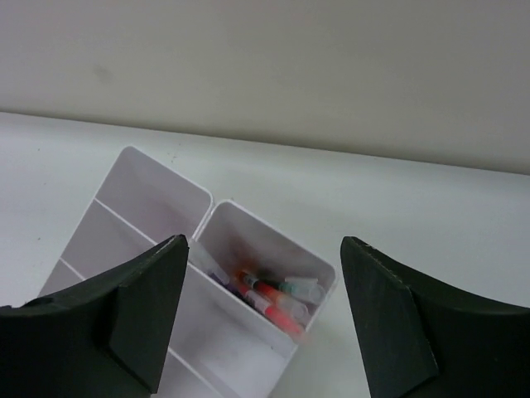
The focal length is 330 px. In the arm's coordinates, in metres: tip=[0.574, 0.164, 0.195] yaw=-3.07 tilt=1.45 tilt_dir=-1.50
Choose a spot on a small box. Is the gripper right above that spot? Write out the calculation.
Small box: at (227, 352)
Where the gripper would land: (268, 304)
Error right in the image ≈ -0.042 m
Error up in the image ≈ -0.017 m
Image right, in the arm's axes = (cos(yaw), sin(yaw)) = (cos(-3.07), sin(-3.07)) = (-0.997, -0.072)
Image up, in the arm's axes = (-sin(yaw), cos(yaw)) = (0.072, -0.997)
Move = error right · image right + error up · image up = -0.042 · (-0.997, -0.072) + (-0.017) · (0.072, -0.997) = (0.041, 0.020) m
Goal = tip + move = (0.574, 0.164) + (0.041, 0.020) = (0.615, 0.184) m
Distance to move = √(0.041² + 0.020²) = 0.046 m
Lined up (within 0.02 m)? 0.046 ≥ 0.02, so no
